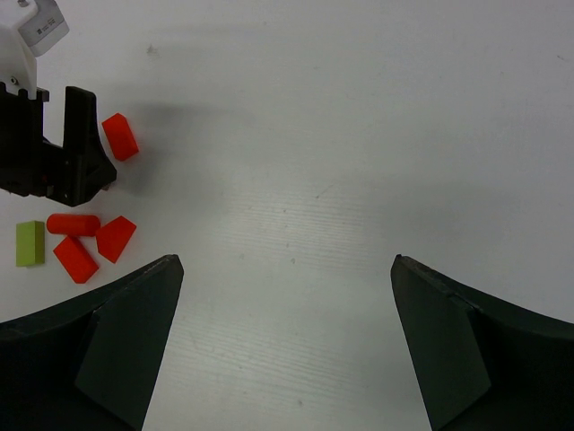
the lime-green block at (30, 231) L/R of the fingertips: left
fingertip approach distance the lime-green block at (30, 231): 16 cm
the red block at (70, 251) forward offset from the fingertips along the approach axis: 14 cm
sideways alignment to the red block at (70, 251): left: 24 cm
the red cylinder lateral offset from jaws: left: 23 cm
